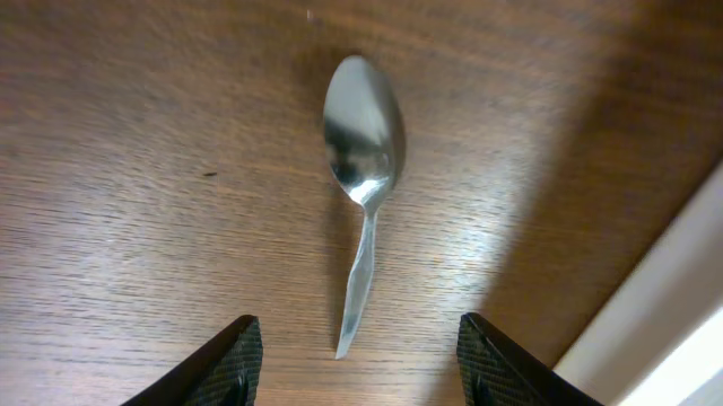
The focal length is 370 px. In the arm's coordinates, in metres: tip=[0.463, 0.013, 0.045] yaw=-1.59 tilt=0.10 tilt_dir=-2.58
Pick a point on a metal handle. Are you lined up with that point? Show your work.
Metal handle: pixel (363, 268)
Spot straight below the gripper: (353, 227)
Error right in the image ≈ 0.003 m
Error up in the image ≈ -0.021 m
Image right, in the arm's axes = (cos(yaw), sin(yaw)) = (cos(-1.59), sin(-1.59)) = (-0.019, -1.000)
Image up, in the arm's axes = (-sin(yaw), cos(yaw)) = (1.000, -0.019)
Move = error right × image right + error up × image up = 0.003 × (-0.019, -1.000) + (-0.021) × (1.000, -0.019) = (-0.021, -0.003) m
Target = tip + move = (0.463, 0.013) + (-0.021, -0.003) = (0.442, 0.010) m
Length of the move = √((-0.021)² + (-0.003)²) = 0.021 m
Lined up (within 0.02 m)? 0.021 ≥ 0.02, so no
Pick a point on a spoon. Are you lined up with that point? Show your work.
Spoon: pixel (363, 116)
Spot straight below the gripper: (353, 227)
Error right in the image ≈ 0.002 m
Error up in the image ≈ 0.045 m
Image right, in the arm's axes = (cos(yaw), sin(yaw)) = (cos(-1.59), sin(-1.59)) = (-0.019, -1.000)
Image up, in the arm's axes = (-sin(yaw), cos(yaw)) = (1.000, -0.019)
Move = error right × image right + error up × image up = 0.002 × (-0.019, -1.000) + 0.045 × (1.000, -0.019) = (0.045, -0.003) m
Target = tip + move = (0.463, 0.013) + (0.045, -0.003) = (0.508, 0.010) m
Length of the move = √(0.045² + (-0.003)²) = 0.045 m
Lined up (within 0.02 m)? 0.045 ≥ 0.02, so no
